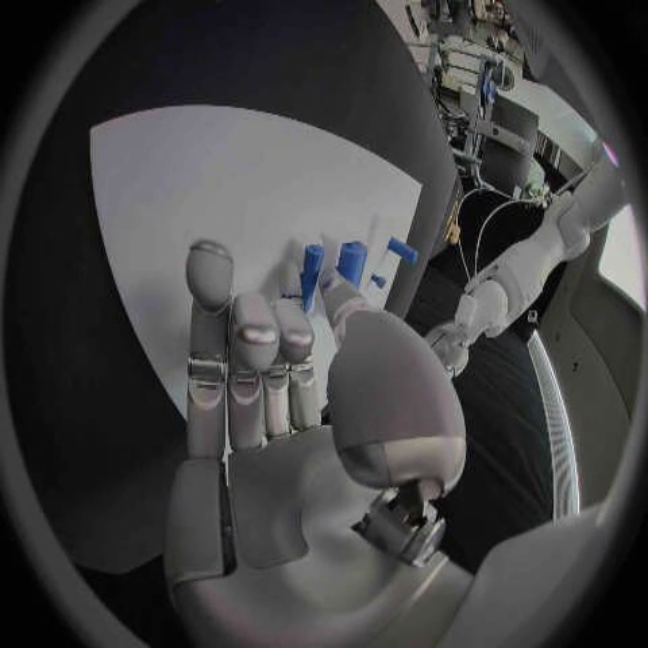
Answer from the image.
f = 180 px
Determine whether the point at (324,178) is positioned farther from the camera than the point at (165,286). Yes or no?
Yes.
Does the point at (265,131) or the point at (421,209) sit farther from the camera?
The point at (421,209).
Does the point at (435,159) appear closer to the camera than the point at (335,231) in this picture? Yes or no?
No.
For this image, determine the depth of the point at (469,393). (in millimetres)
1004mm.
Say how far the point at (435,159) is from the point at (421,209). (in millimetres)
92mm.
